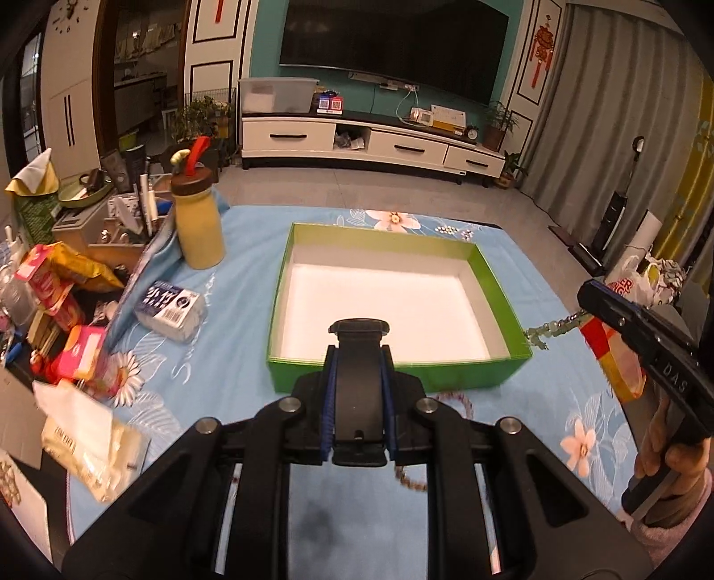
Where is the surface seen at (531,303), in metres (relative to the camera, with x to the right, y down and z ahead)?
(0.320, 0.037, 0.430)

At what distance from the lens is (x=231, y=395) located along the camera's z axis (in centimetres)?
24.5

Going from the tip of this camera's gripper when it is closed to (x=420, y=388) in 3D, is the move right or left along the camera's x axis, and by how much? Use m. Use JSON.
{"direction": "right", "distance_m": 0.022}

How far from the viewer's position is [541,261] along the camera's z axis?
1444 millimetres

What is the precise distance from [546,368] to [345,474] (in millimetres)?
323

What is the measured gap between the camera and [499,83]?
5.433 ft

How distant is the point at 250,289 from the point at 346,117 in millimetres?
1626

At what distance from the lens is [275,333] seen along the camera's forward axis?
0.254m

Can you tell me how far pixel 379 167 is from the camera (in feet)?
6.150

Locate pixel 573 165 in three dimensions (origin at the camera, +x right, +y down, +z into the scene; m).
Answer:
(1.914, -1.038, 1.694)

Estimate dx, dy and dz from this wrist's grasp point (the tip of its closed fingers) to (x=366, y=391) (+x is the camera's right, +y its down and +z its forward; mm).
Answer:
(4, 3, -40)

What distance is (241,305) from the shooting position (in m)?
0.329

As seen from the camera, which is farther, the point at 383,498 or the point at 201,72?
the point at 201,72

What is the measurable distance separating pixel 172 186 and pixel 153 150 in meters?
2.556

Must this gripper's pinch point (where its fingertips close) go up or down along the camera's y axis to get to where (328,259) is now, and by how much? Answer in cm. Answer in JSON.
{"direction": "up", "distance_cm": 6.8}

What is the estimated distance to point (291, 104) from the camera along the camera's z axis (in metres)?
1.406

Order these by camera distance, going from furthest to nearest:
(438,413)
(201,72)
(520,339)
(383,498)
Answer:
(201,72), (520,339), (383,498), (438,413)

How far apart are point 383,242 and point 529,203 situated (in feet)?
8.356

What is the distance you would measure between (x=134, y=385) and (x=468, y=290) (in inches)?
18.68

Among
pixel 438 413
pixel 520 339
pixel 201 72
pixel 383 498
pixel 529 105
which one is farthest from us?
pixel 529 105

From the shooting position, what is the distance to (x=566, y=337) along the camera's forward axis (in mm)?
379

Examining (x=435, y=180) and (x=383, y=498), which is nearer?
(x=383, y=498)

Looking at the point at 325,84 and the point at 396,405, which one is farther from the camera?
the point at 325,84

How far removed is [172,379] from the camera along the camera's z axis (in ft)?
0.777

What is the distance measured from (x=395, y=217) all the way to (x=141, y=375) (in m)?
0.510

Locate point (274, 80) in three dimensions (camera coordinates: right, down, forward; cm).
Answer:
(-49.4, -121.1, 125.3)

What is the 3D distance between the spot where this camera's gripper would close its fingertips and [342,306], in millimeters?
228
